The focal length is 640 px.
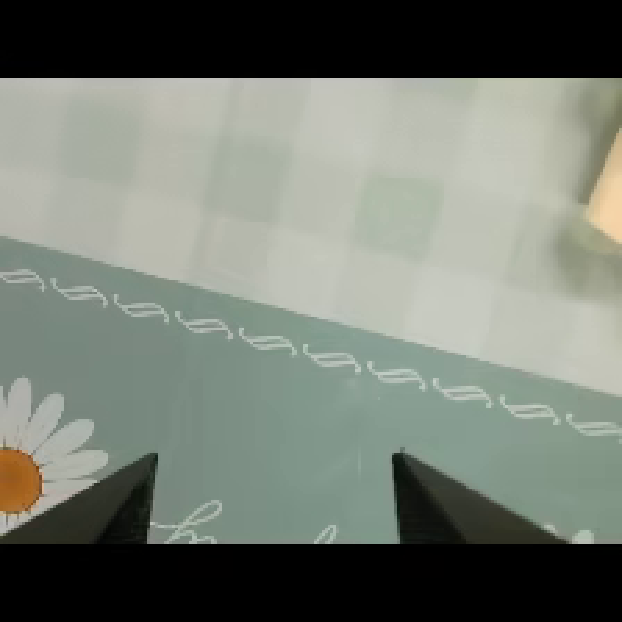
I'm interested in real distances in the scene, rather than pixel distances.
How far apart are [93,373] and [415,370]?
17.9 cm

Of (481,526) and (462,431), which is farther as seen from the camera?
(462,431)

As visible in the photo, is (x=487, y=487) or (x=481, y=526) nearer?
(x=481, y=526)

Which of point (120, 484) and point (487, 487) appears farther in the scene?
point (487, 487)

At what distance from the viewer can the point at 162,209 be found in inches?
13.47

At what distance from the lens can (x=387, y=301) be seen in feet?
1.112

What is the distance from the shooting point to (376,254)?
33.5 centimetres

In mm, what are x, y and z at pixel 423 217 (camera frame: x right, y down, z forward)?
(79, -66, 330)

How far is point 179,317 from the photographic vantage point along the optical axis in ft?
1.151

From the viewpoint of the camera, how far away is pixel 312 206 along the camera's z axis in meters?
0.334

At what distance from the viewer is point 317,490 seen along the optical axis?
356 millimetres

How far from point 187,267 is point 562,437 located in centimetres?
22.1

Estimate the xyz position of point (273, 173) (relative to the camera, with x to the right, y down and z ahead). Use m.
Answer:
(0.002, -0.090, 0.333)

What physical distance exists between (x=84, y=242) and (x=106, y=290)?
0.093ft

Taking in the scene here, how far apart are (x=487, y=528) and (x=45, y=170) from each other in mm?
298

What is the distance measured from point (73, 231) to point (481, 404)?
0.241 meters

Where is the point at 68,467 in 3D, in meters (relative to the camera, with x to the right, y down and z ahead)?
(-0.117, 0.071, 0.369)

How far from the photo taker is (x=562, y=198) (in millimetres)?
322

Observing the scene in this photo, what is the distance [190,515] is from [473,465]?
0.527 feet

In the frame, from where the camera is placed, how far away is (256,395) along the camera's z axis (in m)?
0.353

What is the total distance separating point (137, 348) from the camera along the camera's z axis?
0.355 m
